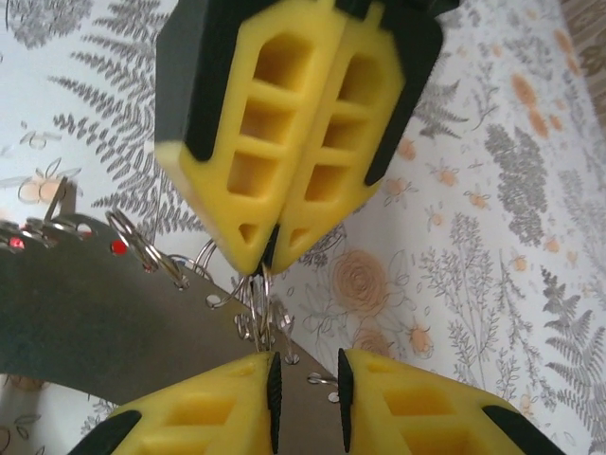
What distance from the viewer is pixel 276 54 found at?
0.242ft

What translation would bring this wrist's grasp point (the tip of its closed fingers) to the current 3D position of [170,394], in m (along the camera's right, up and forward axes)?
(-0.027, 0.004, -0.024)

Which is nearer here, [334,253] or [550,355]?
[334,253]

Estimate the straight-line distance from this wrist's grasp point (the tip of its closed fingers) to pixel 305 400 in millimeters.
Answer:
104

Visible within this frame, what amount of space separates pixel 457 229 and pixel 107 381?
0.244m

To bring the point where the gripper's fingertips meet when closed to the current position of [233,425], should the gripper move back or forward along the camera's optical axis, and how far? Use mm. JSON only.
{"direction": "back", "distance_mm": 34}

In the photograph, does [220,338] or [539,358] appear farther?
[539,358]

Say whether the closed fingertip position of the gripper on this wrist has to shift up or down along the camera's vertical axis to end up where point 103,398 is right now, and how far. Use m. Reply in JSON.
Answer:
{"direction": "down", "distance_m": 0.031}

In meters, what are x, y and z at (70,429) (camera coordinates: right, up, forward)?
(-0.091, -0.078, 0.141)

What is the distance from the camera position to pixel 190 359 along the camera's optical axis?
157 millimetres

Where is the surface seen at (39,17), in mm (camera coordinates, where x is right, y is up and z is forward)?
(-134, 105, 184)

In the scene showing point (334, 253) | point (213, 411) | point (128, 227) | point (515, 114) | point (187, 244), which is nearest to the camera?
point (213, 411)

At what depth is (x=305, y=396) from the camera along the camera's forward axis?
184 millimetres

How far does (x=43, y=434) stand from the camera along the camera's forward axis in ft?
0.448

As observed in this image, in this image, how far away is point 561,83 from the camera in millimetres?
455

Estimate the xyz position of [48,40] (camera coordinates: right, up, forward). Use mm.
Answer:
(-128, 93, 182)

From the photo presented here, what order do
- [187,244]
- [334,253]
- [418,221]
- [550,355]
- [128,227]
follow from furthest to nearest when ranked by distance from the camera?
[550,355]
[418,221]
[334,253]
[187,244]
[128,227]

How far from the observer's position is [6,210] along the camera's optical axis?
0.152m

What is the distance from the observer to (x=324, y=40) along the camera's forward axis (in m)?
0.070

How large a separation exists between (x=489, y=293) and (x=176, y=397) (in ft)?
0.860

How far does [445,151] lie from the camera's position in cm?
30.2

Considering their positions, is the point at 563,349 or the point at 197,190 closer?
the point at 197,190

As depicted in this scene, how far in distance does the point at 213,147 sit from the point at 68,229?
11.4cm

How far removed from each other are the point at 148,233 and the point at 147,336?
1.92 inches

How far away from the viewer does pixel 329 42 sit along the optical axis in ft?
0.233

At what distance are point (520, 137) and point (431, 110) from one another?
12.2 centimetres

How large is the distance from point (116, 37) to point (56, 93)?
48mm
